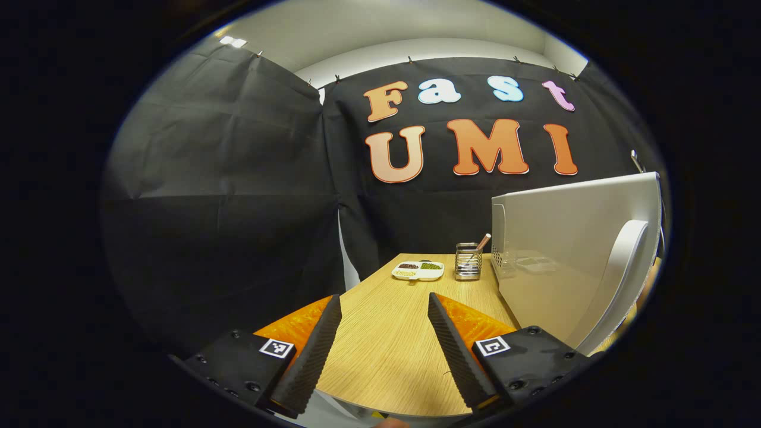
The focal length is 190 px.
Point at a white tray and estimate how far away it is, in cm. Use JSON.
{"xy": [421, 274], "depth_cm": 54.5}
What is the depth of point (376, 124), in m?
0.927
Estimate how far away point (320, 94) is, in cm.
108.0
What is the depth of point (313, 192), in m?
0.871
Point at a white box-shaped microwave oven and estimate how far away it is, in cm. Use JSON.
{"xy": [543, 227], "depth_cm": 19.0}
